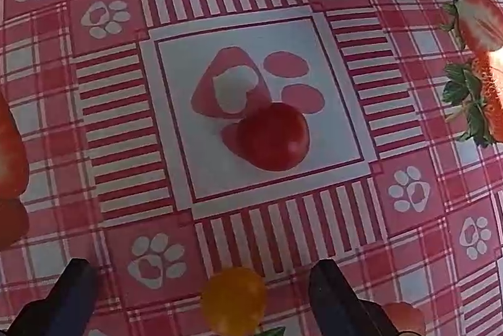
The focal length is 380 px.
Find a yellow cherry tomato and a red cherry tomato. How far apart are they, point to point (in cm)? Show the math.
Yellow cherry tomato: pixel (234, 301), depth ≈ 10.9 cm
Red cherry tomato: pixel (273, 137), depth ≈ 11.7 cm
Gap across the image ≈ 5.1 cm
Depth gap = 11.7 - 10.9 = 0.8 cm
Straight-line distance = sqrt(gap across the image^2 + depth gap^2) = sqrt(5.1^2 + 0.8^2) = 5.2 cm
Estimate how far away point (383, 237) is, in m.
0.13
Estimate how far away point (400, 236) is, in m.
0.13
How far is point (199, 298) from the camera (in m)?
0.12
